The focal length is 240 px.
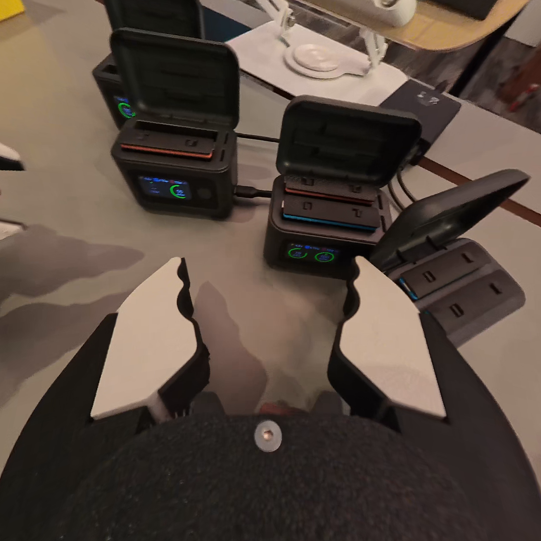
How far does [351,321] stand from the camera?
3.24 inches

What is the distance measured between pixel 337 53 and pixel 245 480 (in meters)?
0.449

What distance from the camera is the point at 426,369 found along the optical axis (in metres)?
0.067

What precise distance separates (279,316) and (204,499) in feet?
0.401

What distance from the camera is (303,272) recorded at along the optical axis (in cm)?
17.7

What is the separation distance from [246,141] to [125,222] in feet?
0.461

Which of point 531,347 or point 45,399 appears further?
point 531,347

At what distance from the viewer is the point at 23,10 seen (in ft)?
0.980

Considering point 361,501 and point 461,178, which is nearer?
point 361,501

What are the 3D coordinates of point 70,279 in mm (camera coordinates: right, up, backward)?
(-134, -6, -157)

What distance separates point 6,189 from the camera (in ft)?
0.597

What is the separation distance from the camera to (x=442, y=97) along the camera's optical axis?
26.7 cm

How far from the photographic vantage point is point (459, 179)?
248 millimetres

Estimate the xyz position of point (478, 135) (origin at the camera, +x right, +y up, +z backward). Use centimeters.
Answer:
(25.3, 16.4, -28.8)

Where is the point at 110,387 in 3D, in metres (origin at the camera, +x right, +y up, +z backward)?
(-0.042, -0.031, -0.062)

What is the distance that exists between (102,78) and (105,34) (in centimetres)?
21.4

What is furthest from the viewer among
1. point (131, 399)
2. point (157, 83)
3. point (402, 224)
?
point (157, 83)

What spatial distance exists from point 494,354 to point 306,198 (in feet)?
0.563

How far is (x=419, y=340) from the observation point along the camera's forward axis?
76 millimetres

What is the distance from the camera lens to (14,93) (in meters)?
0.232

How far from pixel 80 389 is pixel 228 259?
0.123 meters

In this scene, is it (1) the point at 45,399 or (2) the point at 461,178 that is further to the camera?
(2) the point at 461,178

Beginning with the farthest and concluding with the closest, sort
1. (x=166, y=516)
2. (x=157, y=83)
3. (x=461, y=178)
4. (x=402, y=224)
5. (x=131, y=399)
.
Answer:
(x=461, y=178)
(x=157, y=83)
(x=402, y=224)
(x=131, y=399)
(x=166, y=516)
